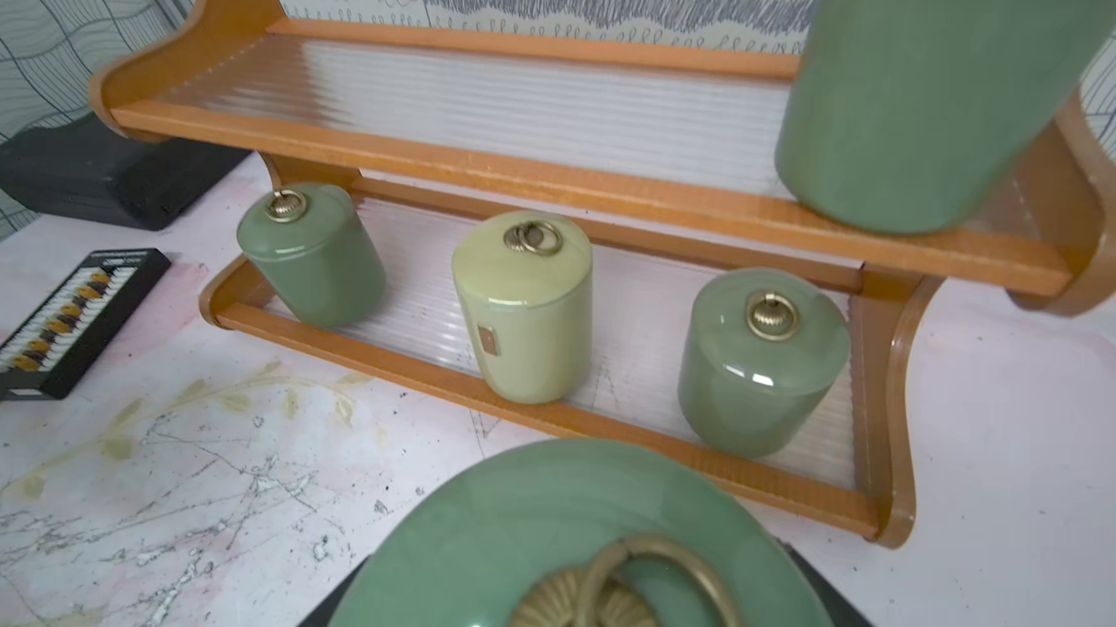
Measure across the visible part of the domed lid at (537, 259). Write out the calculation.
Real size ~ 7.7 cm
Edges: (451, 259), (591, 259)
Size in the image = 591 - 451 = 140 px
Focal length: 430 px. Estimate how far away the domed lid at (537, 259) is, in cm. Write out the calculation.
Depth = focal length * real size / size in the image = 430 * 7.7 / 140 = 23.6 cm
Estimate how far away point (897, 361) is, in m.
0.25
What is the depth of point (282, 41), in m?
0.32
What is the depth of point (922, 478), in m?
0.26
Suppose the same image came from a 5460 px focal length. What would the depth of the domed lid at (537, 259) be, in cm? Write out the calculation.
Depth = focal length * real size / size in the image = 5460 * 7.7 / 140 = 300.3 cm
